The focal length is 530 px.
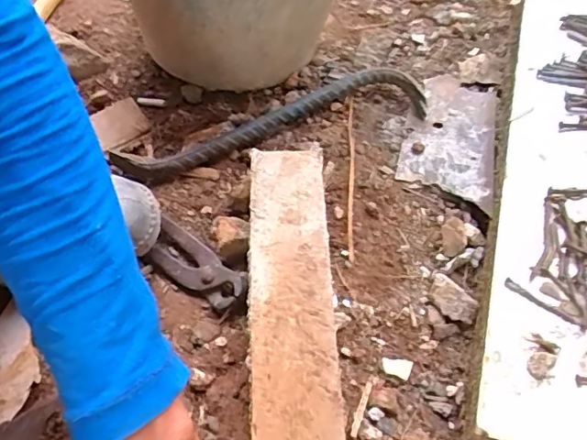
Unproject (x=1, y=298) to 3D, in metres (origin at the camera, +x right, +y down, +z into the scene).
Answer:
(-0.229, 0.061, 0.416)

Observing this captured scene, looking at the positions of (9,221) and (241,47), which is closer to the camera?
(9,221)

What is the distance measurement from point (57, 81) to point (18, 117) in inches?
1.20

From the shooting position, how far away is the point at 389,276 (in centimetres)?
41.7

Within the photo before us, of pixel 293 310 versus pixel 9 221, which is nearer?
pixel 9 221

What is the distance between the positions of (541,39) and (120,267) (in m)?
0.437

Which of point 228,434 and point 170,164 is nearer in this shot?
point 228,434

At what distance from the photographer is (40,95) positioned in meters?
0.253

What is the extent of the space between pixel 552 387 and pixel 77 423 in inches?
10.61

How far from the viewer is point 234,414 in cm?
35.0

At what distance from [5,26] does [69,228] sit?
0.097 m

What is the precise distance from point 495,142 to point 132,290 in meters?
0.344

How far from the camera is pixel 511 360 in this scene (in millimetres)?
330

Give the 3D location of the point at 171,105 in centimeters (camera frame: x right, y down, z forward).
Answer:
(-12.7, -11.8, 55.1)

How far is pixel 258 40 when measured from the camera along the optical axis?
1.617 ft

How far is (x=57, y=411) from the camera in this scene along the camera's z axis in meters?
0.361

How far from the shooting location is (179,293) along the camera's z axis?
409 mm

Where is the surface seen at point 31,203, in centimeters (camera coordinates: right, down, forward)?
(-12.4, -0.8, 25.2)

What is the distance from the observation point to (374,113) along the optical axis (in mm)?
526

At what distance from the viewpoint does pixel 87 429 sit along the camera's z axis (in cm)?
26.7

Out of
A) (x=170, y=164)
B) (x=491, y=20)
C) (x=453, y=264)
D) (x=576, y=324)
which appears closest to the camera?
(x=576, y=324)

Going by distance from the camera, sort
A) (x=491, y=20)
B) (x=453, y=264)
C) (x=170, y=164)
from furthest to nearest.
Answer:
(x=491, y=20), (x=170, y=164), (x=453, y=264)

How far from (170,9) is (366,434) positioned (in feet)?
1.286
